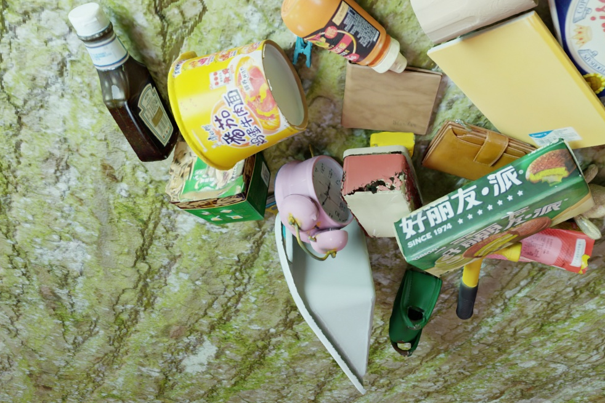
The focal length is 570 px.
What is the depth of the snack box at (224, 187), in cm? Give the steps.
Edges: (168, 178), (267, 193)
Actual span ≈ 13.7 cm
Apparent span = sqrt((267 - 168)^2 + (193 - 178)^2) = 100 px
Depth = focal length * actual span / apparent span = 570 * 13.7 / 100 = 78.1 cm
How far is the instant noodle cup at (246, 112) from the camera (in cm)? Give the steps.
Edges: (179, 131), (296, 71)
Actual span ≈ 15.0 cm
Apparent span = sqrt((296 - 179)^2 + (131 - 71)^2) = 131 px
Depth = focal length * actual span / apparent span = 570 * 15.0 / 131 = 65.3 cm
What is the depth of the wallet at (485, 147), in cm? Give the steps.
Edges: (442, 125), (532, 151)
Actual span ≈ 12.2 cm
Apparent span = sqrt((532 - 442)^2 + (151 - 125)^2) = 94 px
Depth = focal length * actual span / apparent span = 570 * 12.2 / 94 = 74.0 cm
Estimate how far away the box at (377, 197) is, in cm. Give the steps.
Edges: (381, 146), (381, 237)
Actual span ≈ 12.3 cm
Apparent span = 237 - 146 = 91 px
Depth = focal length * actual span / apparent span = 570 * 12.3 / 91 = 77.0 cm
